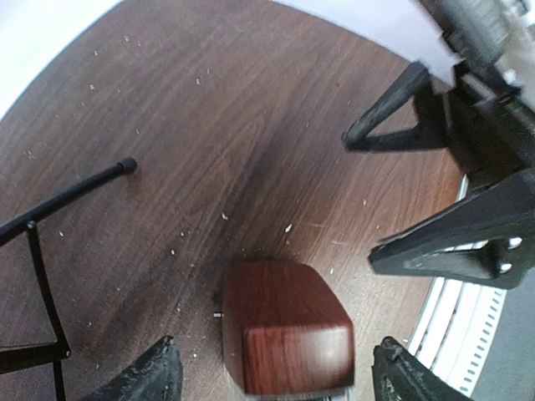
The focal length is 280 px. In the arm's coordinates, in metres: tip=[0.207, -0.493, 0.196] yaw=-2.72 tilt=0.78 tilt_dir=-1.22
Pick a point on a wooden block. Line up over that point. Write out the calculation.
Wooden block: pixel (288, 342)
Where the gripper would land: (277, 354)
Error right in the picture: about 0.003 m
Error up in the picture: about 0.006 m
Picture right, in the arm's axes = (cos(yaw), sin(yaw)) = (cos(-2.72), sin(-2.72)) = (-0.912, -0.409)
Picture up, in the arm's axes = (-sin(yaw), cos(yaw)) = (0.409, -0.912)
Move = error right * picture right + error up * picture up = 0.003 * (-0.912, -0.409) + 0.006 * (0.409, -0.912) = (0.000, -0.007) m
New position = tip + move = (0.207, -0.493) + (0.000, -0.007) = (0.207, -0.500) m
Distance to move = sqrt(0.000^2 + (-0.007)^2) = 0.007 m
Lined up already (within 0.02 m)? 0.007 < 0.02, so yes
